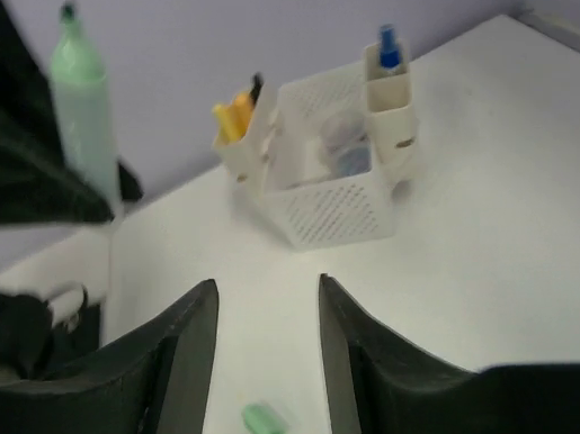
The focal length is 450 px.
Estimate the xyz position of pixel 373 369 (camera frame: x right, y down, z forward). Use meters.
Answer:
(0.014, 0.025, 0.072)

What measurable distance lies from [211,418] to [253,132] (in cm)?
29.5

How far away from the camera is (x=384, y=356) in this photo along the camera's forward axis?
8.1cm

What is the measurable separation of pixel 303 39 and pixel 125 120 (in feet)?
0.915

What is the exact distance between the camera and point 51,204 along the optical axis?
0.210m

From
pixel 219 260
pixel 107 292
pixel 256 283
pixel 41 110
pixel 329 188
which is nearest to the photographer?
pixel 41 110

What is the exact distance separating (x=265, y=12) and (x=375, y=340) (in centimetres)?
58.9

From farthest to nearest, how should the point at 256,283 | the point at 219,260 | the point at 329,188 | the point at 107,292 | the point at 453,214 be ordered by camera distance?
the point at 107,292
the point at 219,260
the point at 256,283
the point at 453,214
the point at 329,188

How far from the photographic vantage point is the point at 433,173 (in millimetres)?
522

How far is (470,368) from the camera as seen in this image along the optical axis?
37.1 centimetres

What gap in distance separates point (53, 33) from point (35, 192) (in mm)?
433

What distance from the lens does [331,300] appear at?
0.117 metres

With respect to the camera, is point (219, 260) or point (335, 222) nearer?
point (335, 222)

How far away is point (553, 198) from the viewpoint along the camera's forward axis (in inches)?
17.47

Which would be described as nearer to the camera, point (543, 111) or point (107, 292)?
point (543, 111)

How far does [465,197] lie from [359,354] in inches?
17.40

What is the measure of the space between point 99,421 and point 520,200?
0.482 m

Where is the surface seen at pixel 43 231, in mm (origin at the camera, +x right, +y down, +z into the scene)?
(-408, 23, 726)

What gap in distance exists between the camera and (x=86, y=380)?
66 mm

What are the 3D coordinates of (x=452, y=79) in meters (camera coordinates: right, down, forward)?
(0.224, -0.190, 0.619)

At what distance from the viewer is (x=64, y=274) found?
666mm

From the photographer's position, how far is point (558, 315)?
14.63 inches

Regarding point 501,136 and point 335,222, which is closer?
point 335,222
